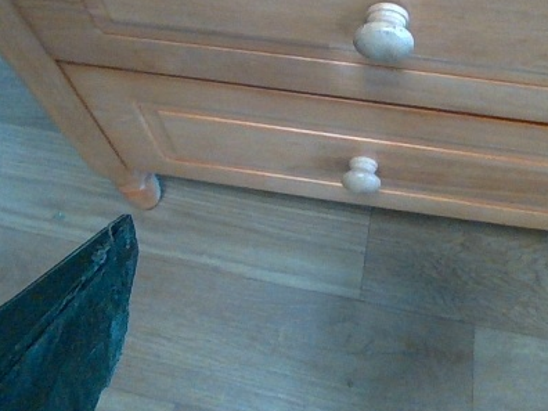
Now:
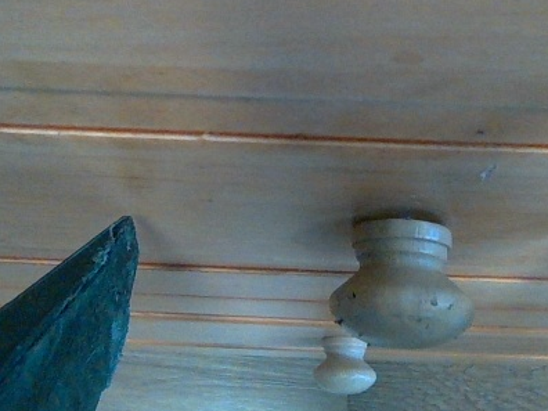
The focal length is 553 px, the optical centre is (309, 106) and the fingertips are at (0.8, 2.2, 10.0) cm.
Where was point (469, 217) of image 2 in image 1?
[422, 8]
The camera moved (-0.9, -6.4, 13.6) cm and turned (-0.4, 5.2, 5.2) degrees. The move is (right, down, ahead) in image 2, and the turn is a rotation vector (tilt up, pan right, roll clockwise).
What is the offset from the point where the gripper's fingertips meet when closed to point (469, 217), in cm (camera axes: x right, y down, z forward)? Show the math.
Same point in image 1: (422, 8)
Lens distortion: small
With the camera's turn undone = (422, 8) rotated by (0.4, -5.2, -5.2) degrees = (361, -2)
Shift in y = -2 − 217 = -219 px
Pixels from centre = -2 − 106 = -108 px
Depth = (focal length × move down − pixels from centre × move ahead) ÷ shift = (553 × (-6.4) − (-108) × 13.6) ÷ (-219) = (-3539.2 − (-1468.8)) ÷ (-219) = -2070.4 ÷ (-219) = 9.5 cm
Right of the camera = (x − centre x) × depth ÷ focal length = (469 − 309) × 9.5 ÷ 553 = 2.7 cm
Down from the camera = (y − centre y) × depth ÷ focal length = (217 − 106) × 9.5 ÷ 553 = 1.9 cm
From the fingertips = (right, down, depth) − fingertips = (2.7, 1.9, 9.5) − (0.8, 2.2, 10.0) = (1.9, -0.3, -0.5) cm
If I closed now, would that point be between the fingertips? yes
